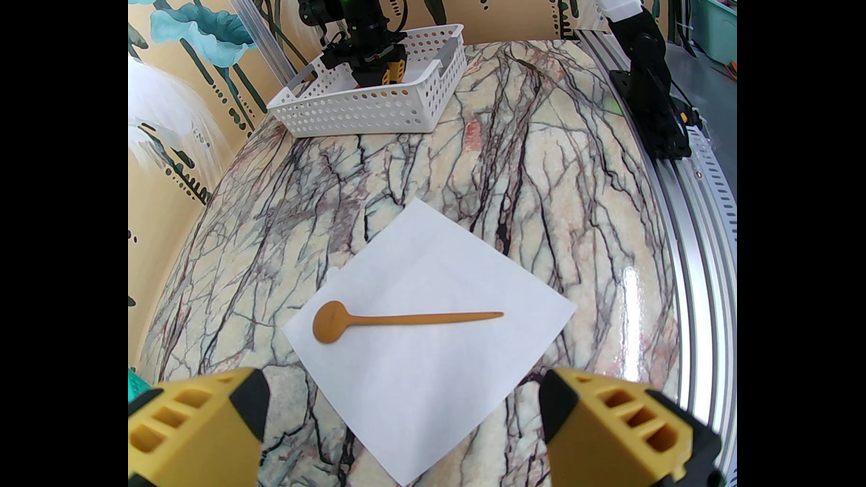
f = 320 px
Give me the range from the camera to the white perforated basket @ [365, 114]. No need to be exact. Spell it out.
Forty-one centimetres
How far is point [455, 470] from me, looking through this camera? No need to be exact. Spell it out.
Eighteen centimetres
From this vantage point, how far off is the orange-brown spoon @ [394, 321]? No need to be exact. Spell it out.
Twenty-seven centimetres
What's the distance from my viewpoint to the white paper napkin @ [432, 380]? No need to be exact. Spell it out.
Twenty-three centimetres
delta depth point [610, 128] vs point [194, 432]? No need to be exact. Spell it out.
Twenty-six centimetres
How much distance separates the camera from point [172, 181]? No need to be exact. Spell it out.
Forty-eight centimetres
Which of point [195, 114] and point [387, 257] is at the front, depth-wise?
Point [387, 257]
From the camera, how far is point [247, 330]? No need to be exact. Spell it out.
Thirty-two centimetres
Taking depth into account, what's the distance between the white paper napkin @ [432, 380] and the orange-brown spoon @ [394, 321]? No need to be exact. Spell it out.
Six centimetres
